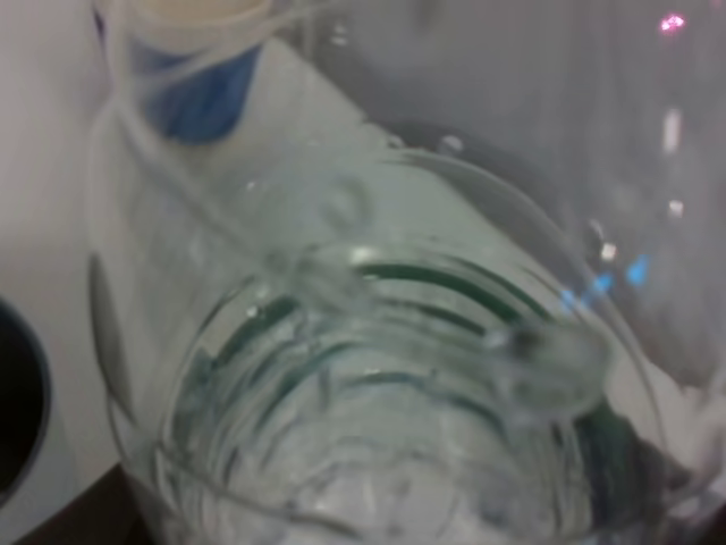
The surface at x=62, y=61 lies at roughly 13.0in from the camera.
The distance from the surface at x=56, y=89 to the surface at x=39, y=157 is 1.6in.
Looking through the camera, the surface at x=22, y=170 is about 11.5in away.
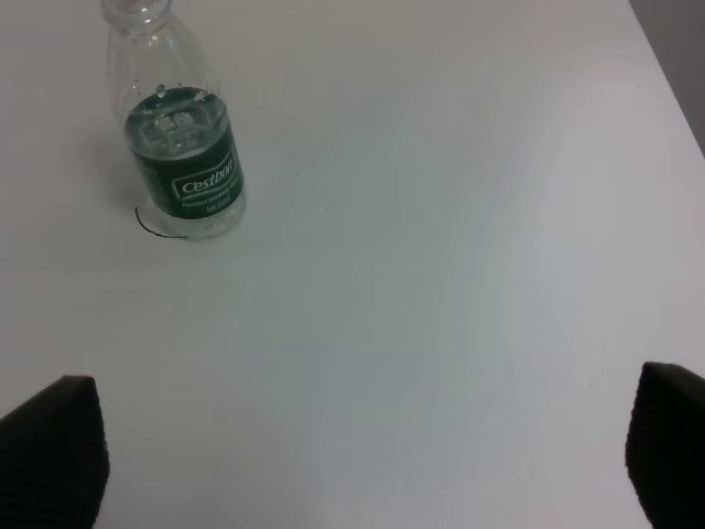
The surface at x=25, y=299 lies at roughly 16.2in from the camera.
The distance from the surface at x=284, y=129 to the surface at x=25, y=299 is 8.5in.
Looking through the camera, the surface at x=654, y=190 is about 18.3in away.
